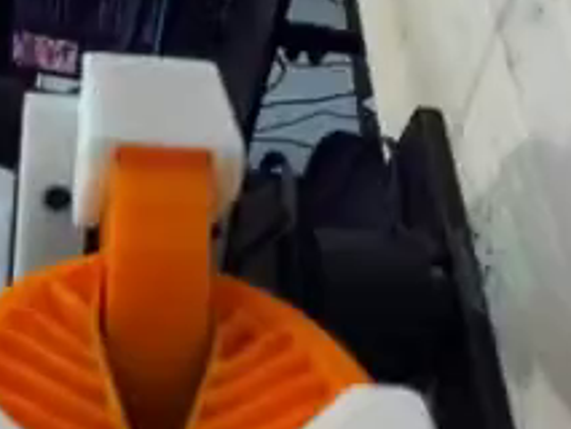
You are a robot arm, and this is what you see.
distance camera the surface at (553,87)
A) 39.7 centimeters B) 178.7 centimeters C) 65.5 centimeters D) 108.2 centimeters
A
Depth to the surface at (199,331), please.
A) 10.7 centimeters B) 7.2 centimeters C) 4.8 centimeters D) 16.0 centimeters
D
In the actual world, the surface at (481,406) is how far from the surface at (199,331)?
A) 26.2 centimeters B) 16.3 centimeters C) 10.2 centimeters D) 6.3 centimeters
A
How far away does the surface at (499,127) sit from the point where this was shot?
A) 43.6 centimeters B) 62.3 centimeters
A
